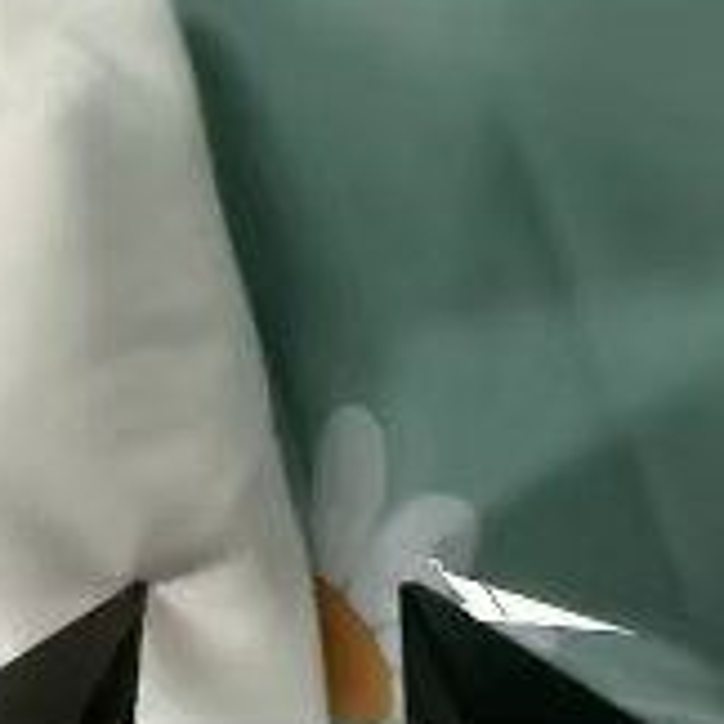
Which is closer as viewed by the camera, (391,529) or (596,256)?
(596,256)

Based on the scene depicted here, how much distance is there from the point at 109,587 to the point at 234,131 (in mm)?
87

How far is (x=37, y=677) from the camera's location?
0.462ft

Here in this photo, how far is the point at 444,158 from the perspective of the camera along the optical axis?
0.449 feet

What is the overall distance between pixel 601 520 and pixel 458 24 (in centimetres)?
7.0

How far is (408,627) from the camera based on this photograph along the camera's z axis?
0.187 metres

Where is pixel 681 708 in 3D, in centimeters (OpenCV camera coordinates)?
(4.7, 5.1, 15.3)

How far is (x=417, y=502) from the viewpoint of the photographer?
0.563 feet

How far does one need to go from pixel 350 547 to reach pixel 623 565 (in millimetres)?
57

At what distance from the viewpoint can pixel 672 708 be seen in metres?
0.154

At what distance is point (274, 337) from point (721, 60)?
0.088 metres

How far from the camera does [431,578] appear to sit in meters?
0.179

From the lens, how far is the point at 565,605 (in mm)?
160

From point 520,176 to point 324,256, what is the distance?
0.039 metres

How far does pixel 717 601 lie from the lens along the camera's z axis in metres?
0.140

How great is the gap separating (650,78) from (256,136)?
0.207ft

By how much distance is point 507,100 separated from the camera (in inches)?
5.00

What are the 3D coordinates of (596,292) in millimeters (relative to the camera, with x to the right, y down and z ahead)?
(29, -9, 131)

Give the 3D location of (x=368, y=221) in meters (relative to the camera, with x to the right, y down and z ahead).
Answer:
(0.001, -0.020, 0.151)

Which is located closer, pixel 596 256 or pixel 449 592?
pixel 596 256
